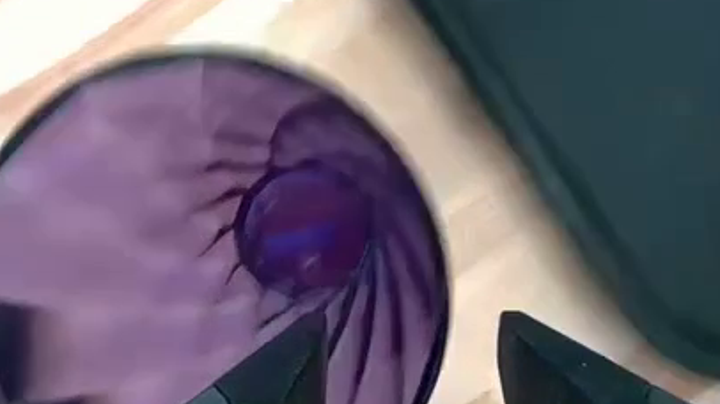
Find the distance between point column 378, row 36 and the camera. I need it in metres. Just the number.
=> 0.257
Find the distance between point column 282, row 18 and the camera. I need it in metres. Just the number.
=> 0.258
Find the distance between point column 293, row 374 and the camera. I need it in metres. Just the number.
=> 0.077
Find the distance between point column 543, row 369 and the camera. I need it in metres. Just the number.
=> 0.083
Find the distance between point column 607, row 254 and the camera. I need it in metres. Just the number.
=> 0.236
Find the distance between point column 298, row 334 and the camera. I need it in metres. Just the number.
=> 0.092
